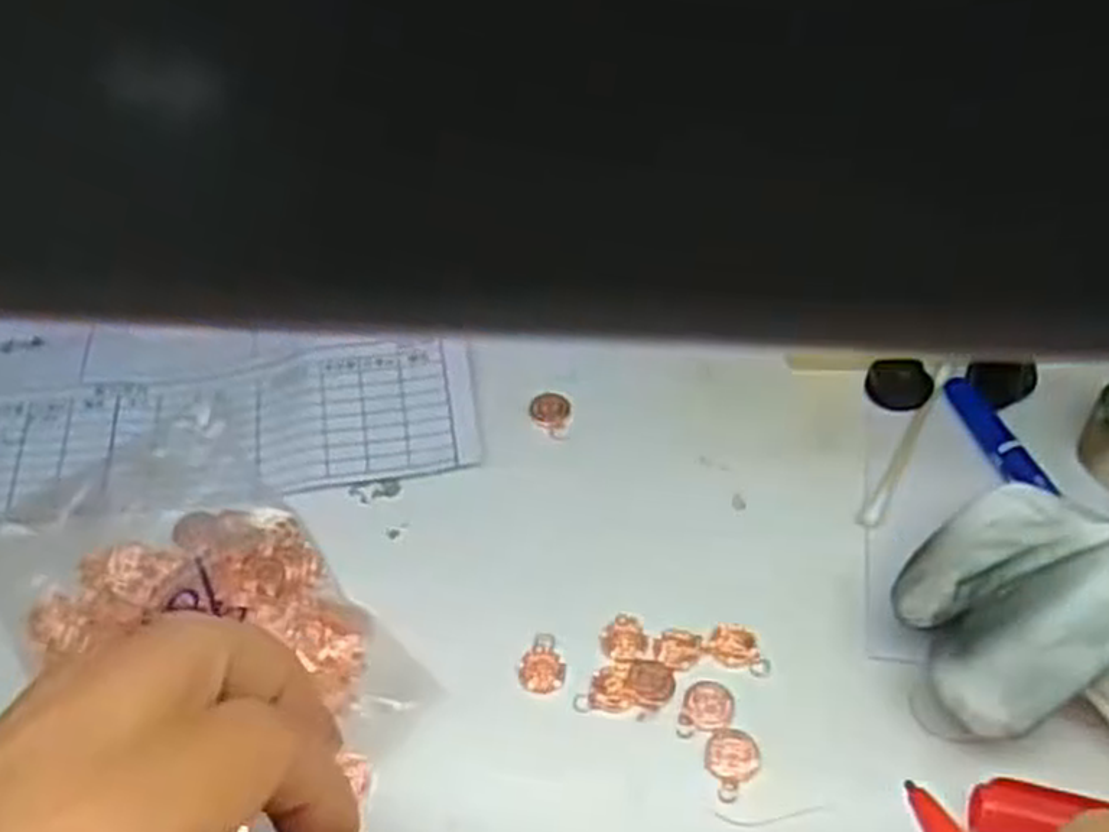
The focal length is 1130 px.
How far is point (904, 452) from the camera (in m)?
0.325
